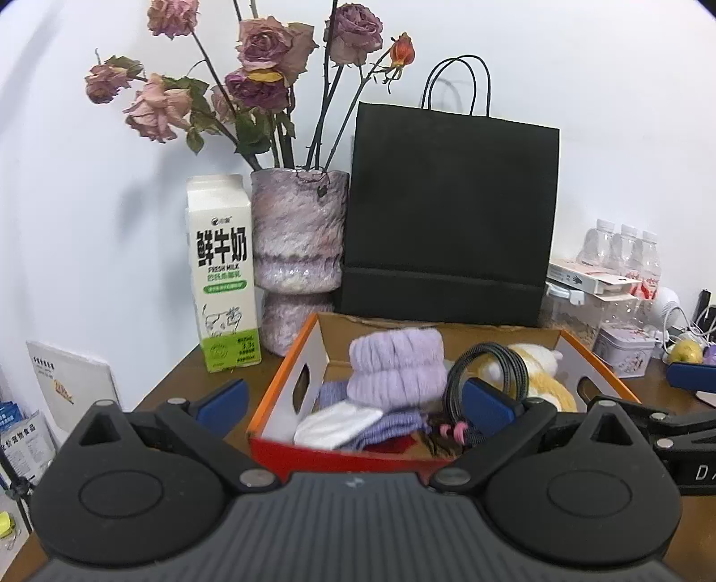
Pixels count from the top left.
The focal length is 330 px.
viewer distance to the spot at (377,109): 34.1 cm.
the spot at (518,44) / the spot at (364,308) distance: 48.3 cm.
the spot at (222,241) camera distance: 34.3 cm.
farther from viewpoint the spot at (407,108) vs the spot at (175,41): The spot at (175,41).
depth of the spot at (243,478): 5.8 cm.
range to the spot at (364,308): 40.1 cm.
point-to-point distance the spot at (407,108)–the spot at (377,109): 3.6 cm.
